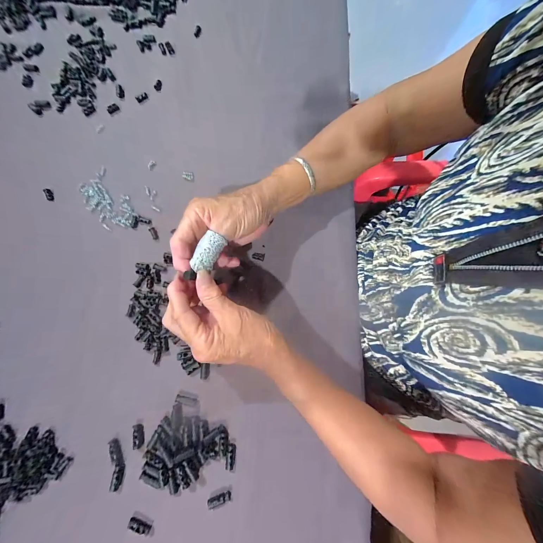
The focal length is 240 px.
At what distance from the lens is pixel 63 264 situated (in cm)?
59.3

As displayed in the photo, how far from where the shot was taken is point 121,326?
2.059 ft

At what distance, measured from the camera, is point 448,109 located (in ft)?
0.887

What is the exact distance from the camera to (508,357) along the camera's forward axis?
0.161 metres

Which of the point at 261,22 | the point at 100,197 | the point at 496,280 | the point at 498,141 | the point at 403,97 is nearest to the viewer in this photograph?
the point at 496,280

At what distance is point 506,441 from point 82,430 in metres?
0.649

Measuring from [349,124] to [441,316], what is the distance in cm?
25.6

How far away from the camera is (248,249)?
327 mm

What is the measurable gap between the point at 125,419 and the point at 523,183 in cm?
70.2

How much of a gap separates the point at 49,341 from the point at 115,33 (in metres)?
0.632

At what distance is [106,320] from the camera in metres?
0.616

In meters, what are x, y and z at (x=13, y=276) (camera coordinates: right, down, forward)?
(-0.586, 0.012, 0.542)

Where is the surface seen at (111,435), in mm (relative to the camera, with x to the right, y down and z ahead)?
(-323, 331, 481)

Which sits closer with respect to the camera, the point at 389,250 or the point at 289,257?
the point at 389,250

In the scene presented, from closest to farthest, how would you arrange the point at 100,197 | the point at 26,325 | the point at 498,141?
the point at 498,141 → the point at 100,197 → the point at 26,325

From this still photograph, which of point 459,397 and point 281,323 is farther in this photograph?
point 281,323

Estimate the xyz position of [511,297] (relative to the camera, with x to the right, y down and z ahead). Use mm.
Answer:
(160, 18, 159)

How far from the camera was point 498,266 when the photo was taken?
0.172 metres

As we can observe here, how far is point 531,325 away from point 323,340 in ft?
0.631

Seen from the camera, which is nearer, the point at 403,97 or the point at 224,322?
the point at 224,322

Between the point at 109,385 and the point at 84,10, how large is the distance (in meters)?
0.721

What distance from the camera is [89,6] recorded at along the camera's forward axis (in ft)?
1.339

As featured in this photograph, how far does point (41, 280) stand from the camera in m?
0.570
